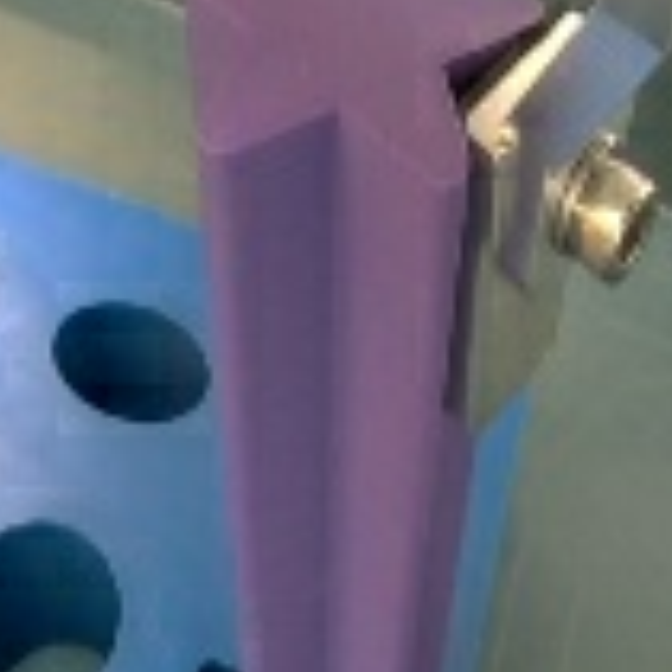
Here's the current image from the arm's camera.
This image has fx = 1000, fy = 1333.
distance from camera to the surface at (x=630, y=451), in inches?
~13.6 in.
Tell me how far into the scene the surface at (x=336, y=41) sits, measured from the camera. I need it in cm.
~12.0 cm.
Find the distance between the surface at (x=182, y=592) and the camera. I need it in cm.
~24.5 cm.
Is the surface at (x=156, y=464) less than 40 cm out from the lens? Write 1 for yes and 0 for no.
1
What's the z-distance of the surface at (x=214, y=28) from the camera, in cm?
~12.2 cm.
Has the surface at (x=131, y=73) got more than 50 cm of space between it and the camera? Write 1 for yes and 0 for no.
0
